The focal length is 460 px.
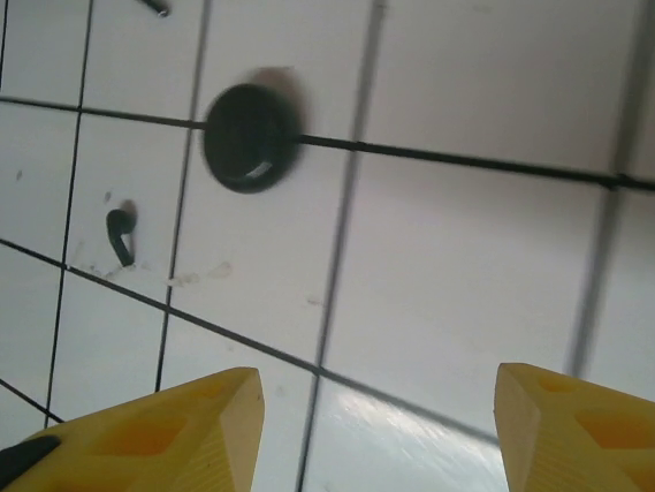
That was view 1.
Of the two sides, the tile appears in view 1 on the right.
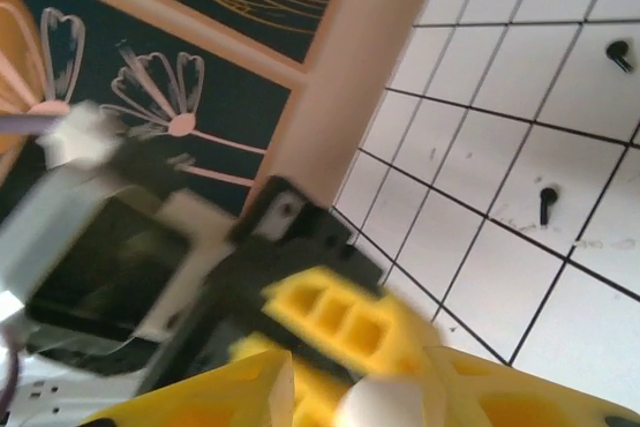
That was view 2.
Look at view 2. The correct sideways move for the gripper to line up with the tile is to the right.
